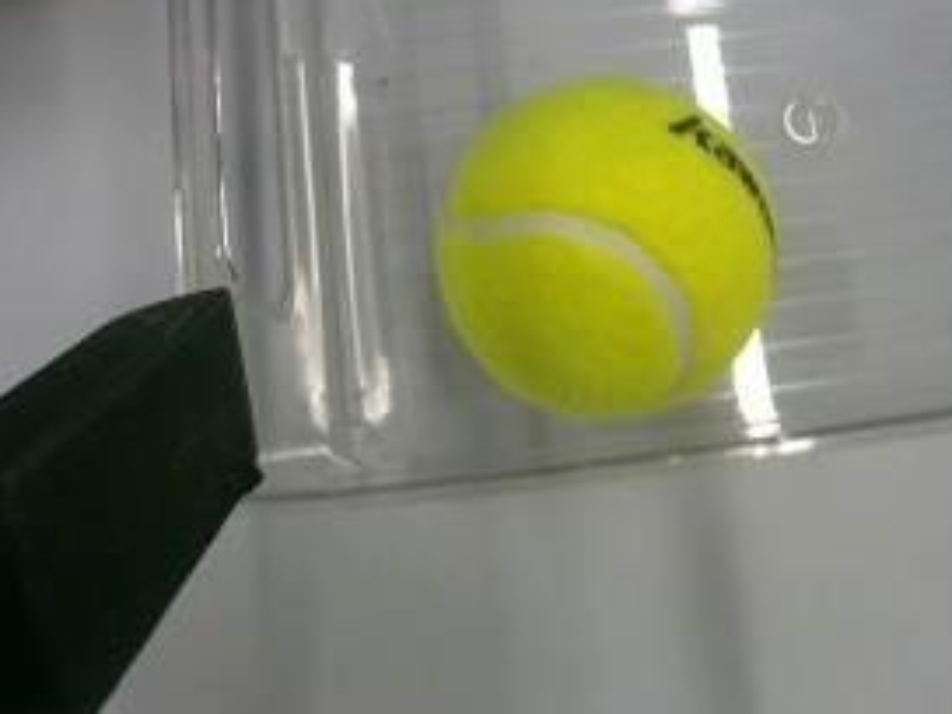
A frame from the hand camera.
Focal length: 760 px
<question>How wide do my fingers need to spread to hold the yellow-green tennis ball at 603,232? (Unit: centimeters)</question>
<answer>roughly 5.8 centimeters</answer>
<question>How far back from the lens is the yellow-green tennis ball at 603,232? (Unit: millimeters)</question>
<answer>roughly 122 millimeters</answer>
